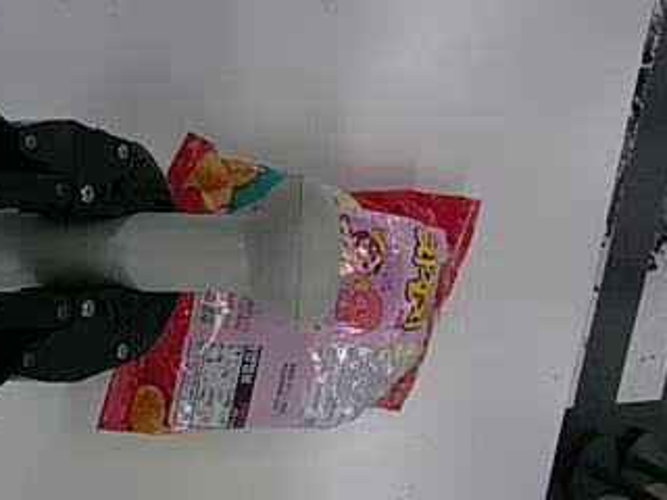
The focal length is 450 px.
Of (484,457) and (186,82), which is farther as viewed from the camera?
(484,457)

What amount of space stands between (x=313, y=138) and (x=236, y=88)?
0.06 meters

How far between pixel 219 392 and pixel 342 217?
0.12 m

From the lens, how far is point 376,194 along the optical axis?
333 millimetres

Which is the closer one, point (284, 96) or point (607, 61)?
point (284, 96)

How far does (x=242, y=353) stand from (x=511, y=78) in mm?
334

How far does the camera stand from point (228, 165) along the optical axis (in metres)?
0.26

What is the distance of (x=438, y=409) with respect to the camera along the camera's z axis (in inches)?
16.72

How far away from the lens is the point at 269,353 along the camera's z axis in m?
0.25

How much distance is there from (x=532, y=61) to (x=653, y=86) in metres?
1.85

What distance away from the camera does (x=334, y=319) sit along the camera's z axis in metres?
0.27

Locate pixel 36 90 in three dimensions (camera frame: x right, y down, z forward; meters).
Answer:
(-0.161, -0.086, 0.237)

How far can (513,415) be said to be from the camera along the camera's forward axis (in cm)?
48.0

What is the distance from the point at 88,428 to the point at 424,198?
27.1cm

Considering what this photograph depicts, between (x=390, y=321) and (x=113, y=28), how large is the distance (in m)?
0.24

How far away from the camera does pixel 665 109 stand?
6.217ft

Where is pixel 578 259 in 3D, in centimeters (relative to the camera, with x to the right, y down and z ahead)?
(26.2, 1.0, 49.2)

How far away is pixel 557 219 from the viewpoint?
465 millimetres

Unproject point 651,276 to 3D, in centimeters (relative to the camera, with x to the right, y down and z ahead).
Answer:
(141.5, 11.6, 204.8)

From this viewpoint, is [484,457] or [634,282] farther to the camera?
[634,282]

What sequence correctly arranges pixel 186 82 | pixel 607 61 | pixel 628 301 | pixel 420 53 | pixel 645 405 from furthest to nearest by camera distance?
pixel 645 405
pixel 628 301
pixel 607 61
pixel 420 53
pixel 186 82

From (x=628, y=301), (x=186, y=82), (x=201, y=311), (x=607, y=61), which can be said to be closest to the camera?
(x=201, y=311)

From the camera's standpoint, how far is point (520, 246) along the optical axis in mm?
444
